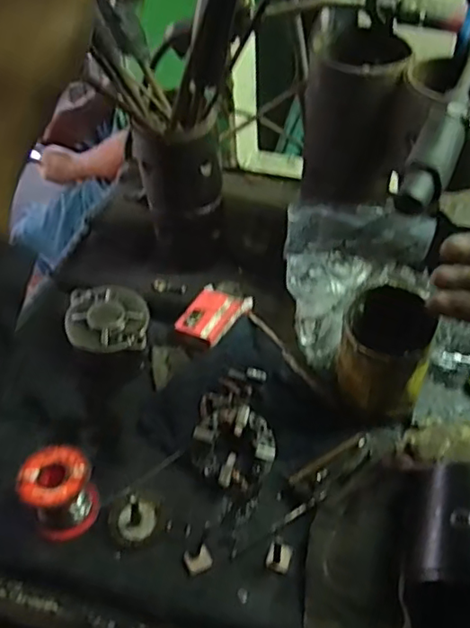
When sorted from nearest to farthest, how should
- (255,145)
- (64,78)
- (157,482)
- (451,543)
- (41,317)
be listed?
1. (64,78)
2. (451,543)
3. (157,482)
4. (41,317)
5. (255,145)

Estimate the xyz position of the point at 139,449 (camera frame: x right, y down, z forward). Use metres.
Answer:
(-0.084, 0.120, 0.514)

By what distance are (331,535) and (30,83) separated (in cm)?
36.0

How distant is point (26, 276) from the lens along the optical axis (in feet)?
0.94

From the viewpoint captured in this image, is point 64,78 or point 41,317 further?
point 41,317

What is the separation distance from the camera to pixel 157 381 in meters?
0.56

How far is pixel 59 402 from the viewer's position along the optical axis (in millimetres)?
554

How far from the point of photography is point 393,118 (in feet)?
1.61

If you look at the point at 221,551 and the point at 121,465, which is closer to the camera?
the point at 221,551

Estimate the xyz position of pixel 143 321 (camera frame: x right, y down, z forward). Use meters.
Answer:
(-0.088, 0.008, 0.560)

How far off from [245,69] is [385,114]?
237 millimetres

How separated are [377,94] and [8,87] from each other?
34.1 cm

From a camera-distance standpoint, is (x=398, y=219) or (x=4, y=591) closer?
(x=4, y=591)

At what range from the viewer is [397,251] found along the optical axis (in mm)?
585

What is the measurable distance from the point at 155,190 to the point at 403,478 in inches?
13.90

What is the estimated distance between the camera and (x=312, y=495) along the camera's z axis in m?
0.46

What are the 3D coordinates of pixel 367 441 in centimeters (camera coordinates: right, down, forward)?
(11.4, 11.0, 49.2)

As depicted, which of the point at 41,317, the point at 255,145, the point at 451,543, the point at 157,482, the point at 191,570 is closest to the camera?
the point at 451,543

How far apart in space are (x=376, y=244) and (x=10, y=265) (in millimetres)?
410

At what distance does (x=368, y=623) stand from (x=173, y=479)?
0.19 meters

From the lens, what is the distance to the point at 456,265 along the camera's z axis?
14.58 inches

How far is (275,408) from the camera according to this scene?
0.52 meters

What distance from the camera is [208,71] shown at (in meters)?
0.48
